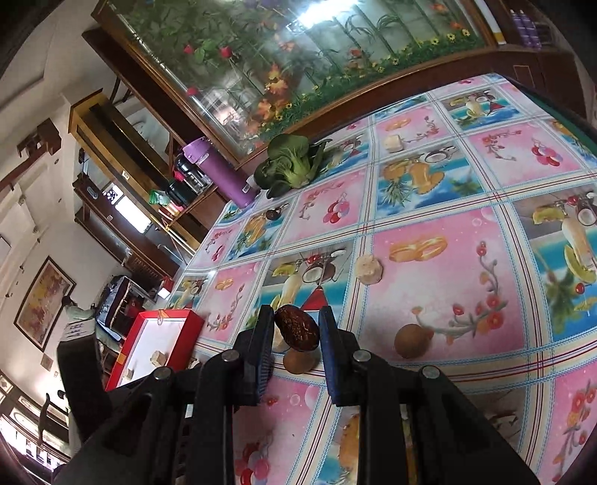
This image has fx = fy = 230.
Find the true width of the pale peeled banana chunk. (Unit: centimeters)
Probably around 2.5 cm.
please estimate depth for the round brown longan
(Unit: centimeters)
Around 15.9 cm.
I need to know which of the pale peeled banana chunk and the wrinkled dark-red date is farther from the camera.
Probably the pale peeled banana chunk.
